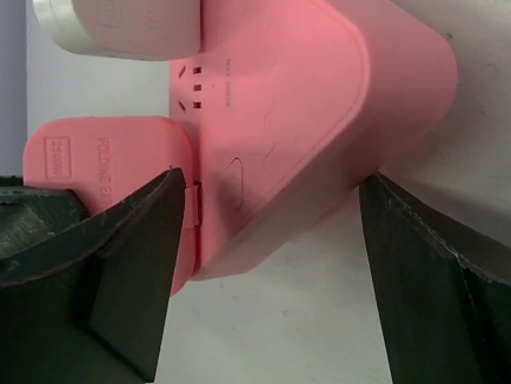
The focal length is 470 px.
[request] Sideways move to line up with the pink triangular socket strip at <314, 78>, please. I need it in cm. A rough figure will do. Just the number. Use signs: + is left.
[reply] -1
[request] The pink triangular socket strip at <314, 78> is how far from the camera, in cm? A rough figure will do. Just the number.
[reply] 11
